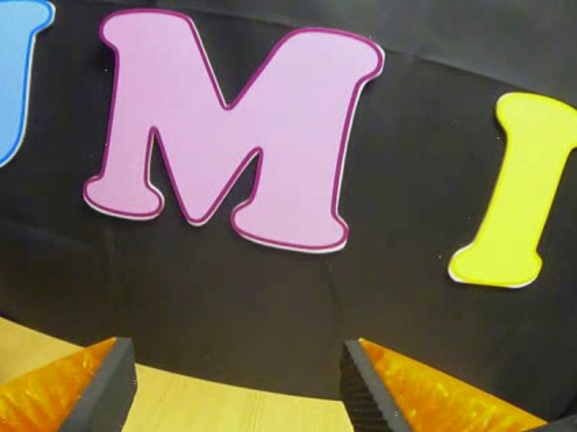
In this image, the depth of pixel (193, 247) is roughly 21.8 inches.
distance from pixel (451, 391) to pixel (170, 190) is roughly 18.3 inches
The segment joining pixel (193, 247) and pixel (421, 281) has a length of 12.3 inches.
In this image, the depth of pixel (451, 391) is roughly 4.3 inches.
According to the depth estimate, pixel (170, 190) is 20.5 inches from the camera.
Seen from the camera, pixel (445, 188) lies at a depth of 20.7 inches.
